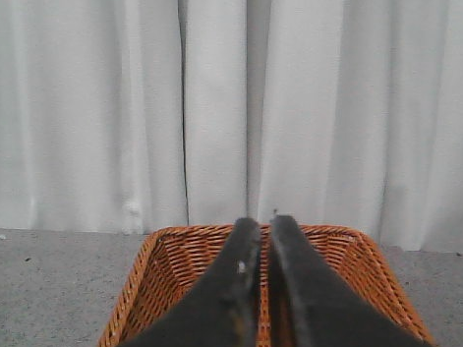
Along the approach axis only, how far from the fingertips to the brown wicker basket located at (175, 255) (inches)? Leave out the unit. -> 13.9
Quick one: lateral offset from the jaws to the brown wicker basket located at (175, 255) (inches)? Leave out the unit. Use signs: + is right. -> -3.6
